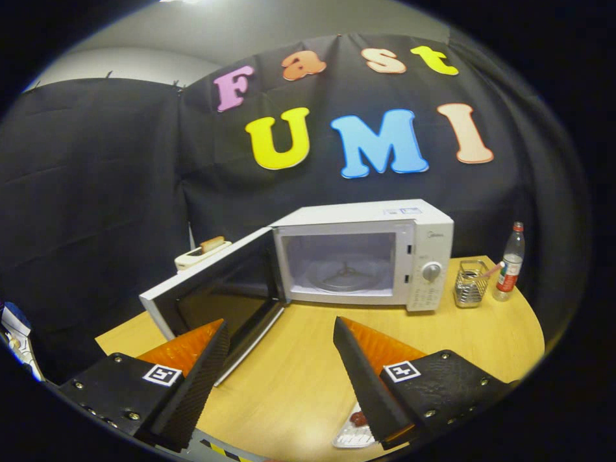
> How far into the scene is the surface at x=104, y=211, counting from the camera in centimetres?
60.3
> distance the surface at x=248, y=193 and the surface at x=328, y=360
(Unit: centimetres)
86.4
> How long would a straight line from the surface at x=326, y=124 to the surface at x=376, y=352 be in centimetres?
91.0
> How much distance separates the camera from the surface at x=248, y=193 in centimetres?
97.0
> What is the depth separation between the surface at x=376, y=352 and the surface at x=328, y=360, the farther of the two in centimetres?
24.3
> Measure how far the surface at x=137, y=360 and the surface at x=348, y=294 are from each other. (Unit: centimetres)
48.8
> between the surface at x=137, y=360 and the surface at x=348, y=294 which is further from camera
surface at x=348, y=294
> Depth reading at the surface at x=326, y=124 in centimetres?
78.7
